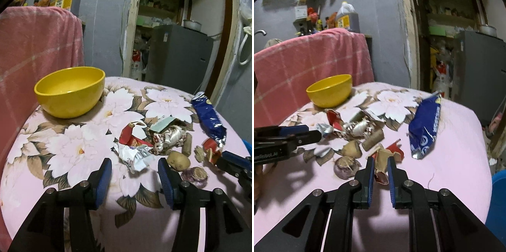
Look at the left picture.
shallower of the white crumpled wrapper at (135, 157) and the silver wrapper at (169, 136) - The white crumpled wrapper
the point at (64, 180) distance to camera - 114 mm
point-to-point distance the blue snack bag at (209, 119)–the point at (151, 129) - 120 mm
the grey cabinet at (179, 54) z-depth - 827 mm
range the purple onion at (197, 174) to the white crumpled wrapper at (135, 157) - 83 mm
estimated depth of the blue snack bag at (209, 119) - 185 mm
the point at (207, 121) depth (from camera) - 185 mm
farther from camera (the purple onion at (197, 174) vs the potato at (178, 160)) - The potato
